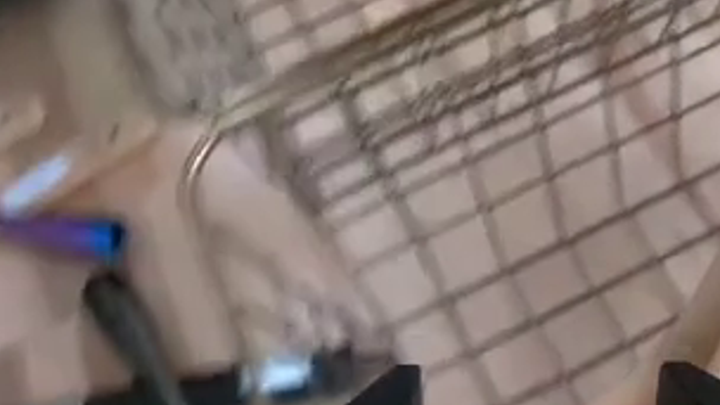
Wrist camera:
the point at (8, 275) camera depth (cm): 38
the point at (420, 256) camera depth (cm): 33
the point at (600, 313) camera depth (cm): 30
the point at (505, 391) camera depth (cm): 29
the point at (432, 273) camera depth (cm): 32
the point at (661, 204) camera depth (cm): 31
